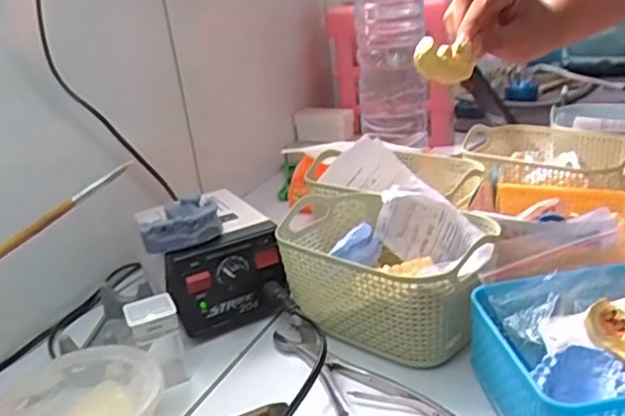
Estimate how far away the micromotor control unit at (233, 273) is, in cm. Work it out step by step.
Edges: (222, 189), (222, 334)
Actual size ≈ 13.1 cm
Apparent size = 334 − 189 = 145 px
Focal length ≈ 610 px
Depth = focal length × actual size ÷ apparent size = 610 × 13.1 ÷ 145 = 55.1 cm
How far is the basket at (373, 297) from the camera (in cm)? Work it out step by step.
Edges: (289, 208), (459, 352)
Actual size ≈ 18.2 cm
Apparent size = √((459 − 289)² + (352 − 208)²) = 223 px
Depth = focal length × actual size ÷ apparent size = 610 × 18.2 ÷ 223 = 49.8 cm
